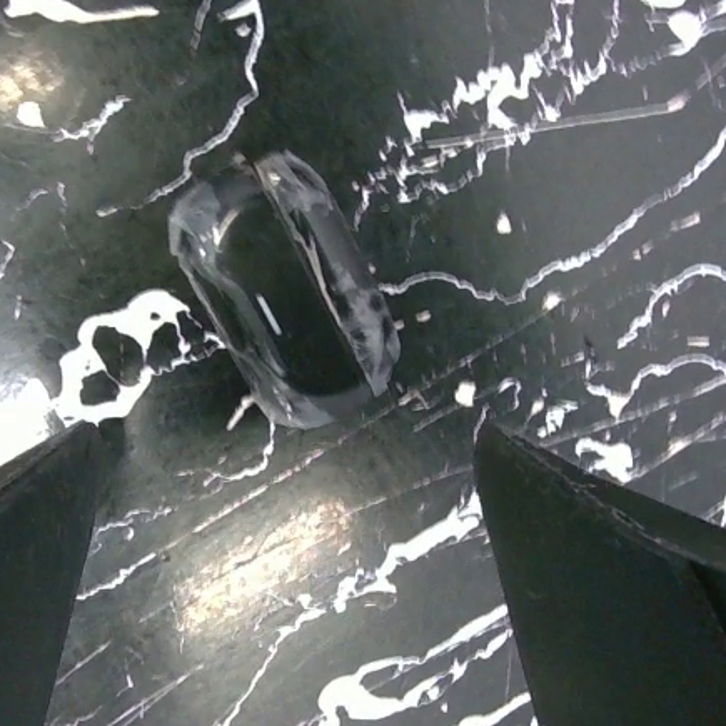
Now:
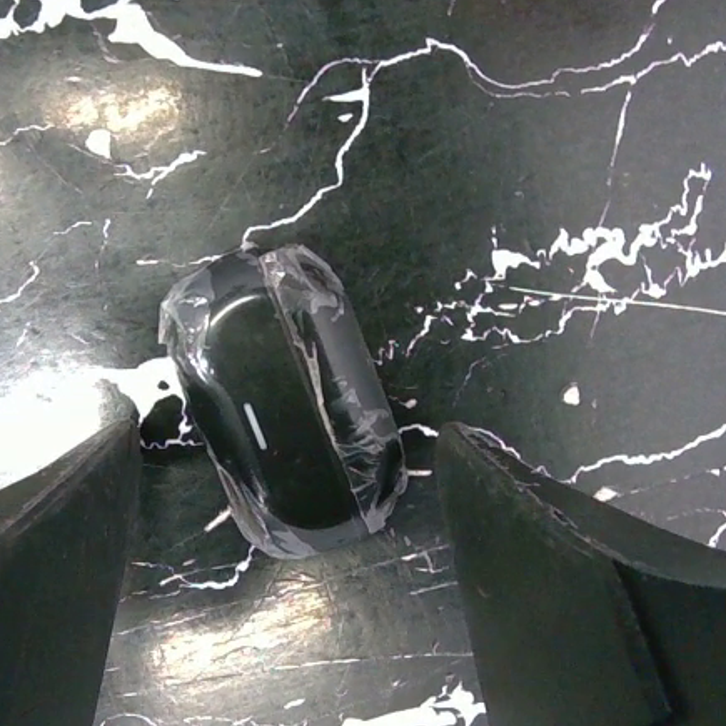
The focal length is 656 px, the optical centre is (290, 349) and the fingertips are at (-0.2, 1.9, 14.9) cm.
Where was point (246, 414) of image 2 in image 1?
[261, 306]
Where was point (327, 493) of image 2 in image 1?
[337, 364]
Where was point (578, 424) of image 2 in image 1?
[515, 249]
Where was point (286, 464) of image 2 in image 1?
[299, 344]
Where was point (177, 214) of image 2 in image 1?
[121, 161]
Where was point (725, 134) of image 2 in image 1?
out of view
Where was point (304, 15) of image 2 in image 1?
out of view
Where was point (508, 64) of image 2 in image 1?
out of view
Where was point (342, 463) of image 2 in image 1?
[347, 337]
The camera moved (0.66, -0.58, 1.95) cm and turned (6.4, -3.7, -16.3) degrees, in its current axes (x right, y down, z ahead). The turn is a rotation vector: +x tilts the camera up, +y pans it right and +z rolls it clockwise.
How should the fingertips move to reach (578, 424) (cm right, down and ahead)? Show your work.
Same point in image 1: (515, 249)
Lens distortion: small
Corrected for the turn = (515, 249) rotated by (-6.4, 3.7, 16.3) degrees = (571, 395)
Parallax in y = 395 − 424 = -29 px
Pixels from centre = 395 − 349 = 46 px
Depth = (focal length × move down − pixels from centre × move ahead) / parallax = (656 × (-0.58) − 46 × 1.95) / (-29) = (-380.48 − 89.7) / (-29) = -470.18 / (-29) = 16.2 cm
Right of the camera = (x − centre x) × depth / focal length = (578 − 290) × 16.2 / 656 = 7.1 cm
Down from the camera = (y − centre y) × depth / focal length = (424 − 349) × 16.2 / 656 = 1.9 cm
From the fingertips = (right, down, depth) − fingertips = (7.1, 1.9, 16.2) − (-0.2, 1.9, 14.9) = (7.3, 0.0, 1.3) cm
Between the fingers? no
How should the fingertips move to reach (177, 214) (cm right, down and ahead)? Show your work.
Same point in image 1: (121, 161)
Lens distortion: small
Corrected for the turn = (121, 161) rotated by (-6.4, 3.7, 16.3) degrees = (216, 207)
Parallax in x = 216 − 177 = 39 px
Pixels from centre = 216 − 290 = -74 px
Depth = (focal length × move right − pixels from centre × move ahead) / parallax = (656 × 0.66 − (-74) × 1.95) / 39 = (432.96 − (-144.3)) / 39 = 577.26 / 39 = 14.8 cm
Right of the camera = (x − centre x) × depth / focal length = (177 − 290) × 14.8 / 656 = -2.5 cm
Down from the camera = (y − centre y) × depth / focal length = (214 − 349) × 14.8 / 656 = -3.0 cm
From the fingertips = (right, down, depth) − fingertips = (-2.5, -3.0, 14.8) − (-0.2, 1.9, 14.9) = (-2.3, -4.9, -0.1) cm
Between the fingers? no
